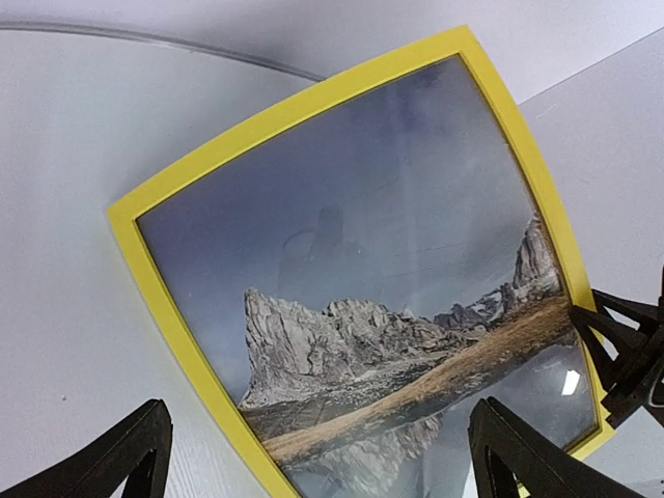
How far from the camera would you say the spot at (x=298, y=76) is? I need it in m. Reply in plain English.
It's roughly 0.48m from the lens.
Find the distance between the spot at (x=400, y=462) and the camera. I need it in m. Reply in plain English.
Maybe 0.26m.
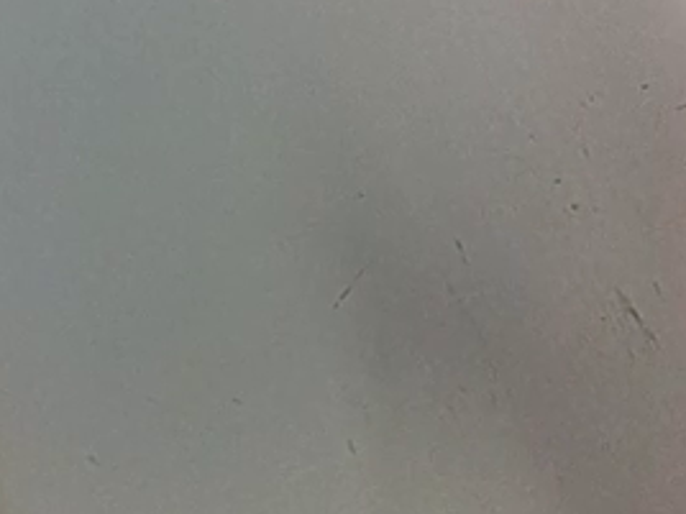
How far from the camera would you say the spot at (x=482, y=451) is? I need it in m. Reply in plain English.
It's roughly 0.27m from the lens.
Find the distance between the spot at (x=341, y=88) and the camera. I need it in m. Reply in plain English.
Maybe 0.32m.
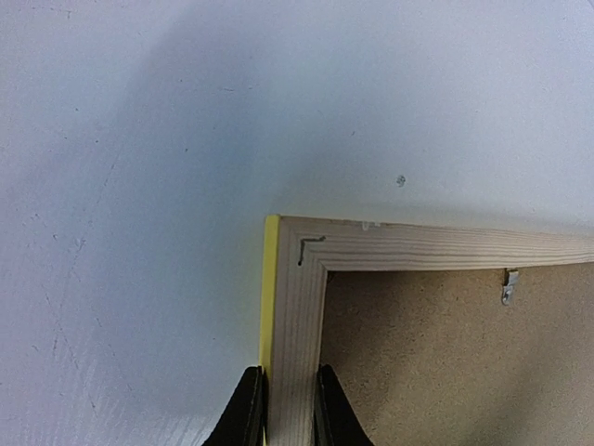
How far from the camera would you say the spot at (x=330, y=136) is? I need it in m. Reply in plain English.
It's roughly 0.11m from the lens.
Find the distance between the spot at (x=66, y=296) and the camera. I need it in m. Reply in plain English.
Maybe 0.09m.
